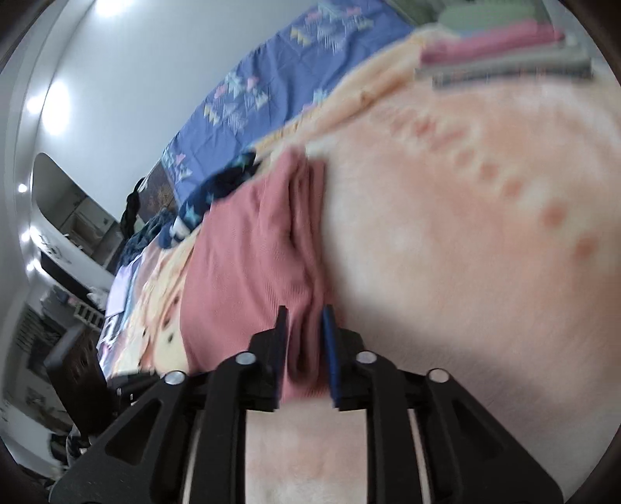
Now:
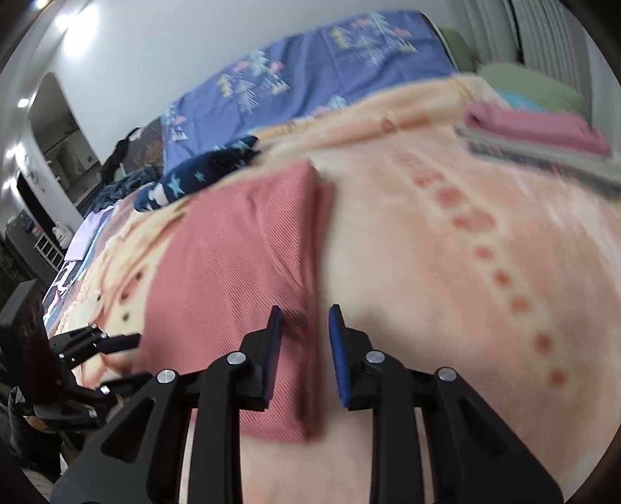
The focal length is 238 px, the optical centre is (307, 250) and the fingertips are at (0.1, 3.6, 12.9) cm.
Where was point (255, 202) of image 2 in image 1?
[259, 201]
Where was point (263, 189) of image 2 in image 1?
[265, 184]
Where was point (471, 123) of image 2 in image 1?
[430, 62]
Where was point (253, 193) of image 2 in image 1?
[257, 190]
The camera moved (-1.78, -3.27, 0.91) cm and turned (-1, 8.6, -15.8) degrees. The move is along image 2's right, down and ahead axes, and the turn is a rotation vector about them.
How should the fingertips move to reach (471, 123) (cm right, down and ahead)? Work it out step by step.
In image 1: (430, 62)
Lens distortion: too large to triangulate
Depth by eye ≈ 17.3 cm
Right of the camera ≈ 16.9 cm
Down from the camera ≈ -13.1 cm
From the fingertips = (right, down, depth) − fingertips = (16.9, -13.1, 17.3) − (0.1, 3.6, 12.9) = (16.8, -16.7, 4.4) cm
Between the fingers? no
